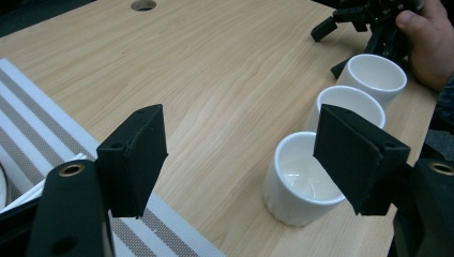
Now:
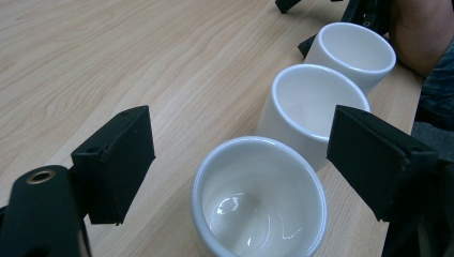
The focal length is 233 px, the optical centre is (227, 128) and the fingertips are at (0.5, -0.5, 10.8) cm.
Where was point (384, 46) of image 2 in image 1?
[398, 71]
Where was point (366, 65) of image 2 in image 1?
[384, 85]
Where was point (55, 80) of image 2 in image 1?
[155, 96]
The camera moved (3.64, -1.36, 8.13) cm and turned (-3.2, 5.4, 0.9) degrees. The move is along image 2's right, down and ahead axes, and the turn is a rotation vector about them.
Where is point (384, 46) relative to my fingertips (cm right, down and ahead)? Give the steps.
In image 1: (398, 71)
Lens distortion: small
Without the rotation = (398, 71) rotated by (3.2, -5.4, -0.9) degrees = (368, 59)
Parallax in x = 368 - 384 = -16 px
Pixels from centre = 368 - 227 = 141 px
Depth = (focal length * move right - pixels from centre * move ahead) / parallax = (233 * 3.64 - 141 * 8.13) / (-16) = (848.12 - 1146.33) / (-16) = -298.21 / (-16) = 18.6 cm
Right of the camera ≈ 12.7 cm
Down from the camera ≈ -6.6 cm
From the fingertips = (right, down, depth) - fingertips = (12.7, -6.6, 18.6) - (0.5, -0.5, 10.8) = (12.2, -6.1, 7.8) cm
Would the fingertips close on that exact spot? no
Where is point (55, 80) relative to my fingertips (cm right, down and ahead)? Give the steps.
In image 1: (155, 96)
Lens distortion: small
Without the rotation = (155, 96) rotated by (3.2, -5.4, -0.9) degrees = (129, 83)
Parallax in x = 129 - 55 = 74 px
Pixels from centre = 129 - 227 = -98 px
Depth = (focal length * move right - pixels from centre * move ahead) / parallax = (233 * 3.64 - (-98) * 8.13) / 74 = (848.12 - (-796.74)) / 74 = 1644.86 / 74 = 22.2 cm
Right of the camera ≈ -16.6 cm
Down from the camera ≈ -4.6 cm
From the fingertips = (right, down, depth) - fingertips = (-16.6, -4.6, 22.2) - (0.5, -0.5, 10.8) = (-17.1, -4.1, 11.4) cm
Would the fingertips close on that exact spot? no
